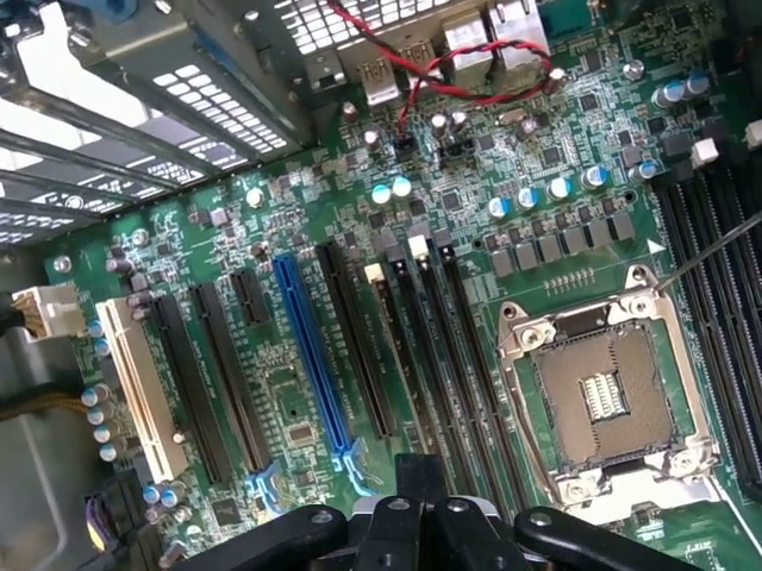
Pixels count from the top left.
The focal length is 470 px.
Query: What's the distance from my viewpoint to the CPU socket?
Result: Relative to the camera, the CPU socket sits at a depth of 20.4 cm.
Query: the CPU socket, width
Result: Side to side, the width of the CPU socket is about 7.8 cm.
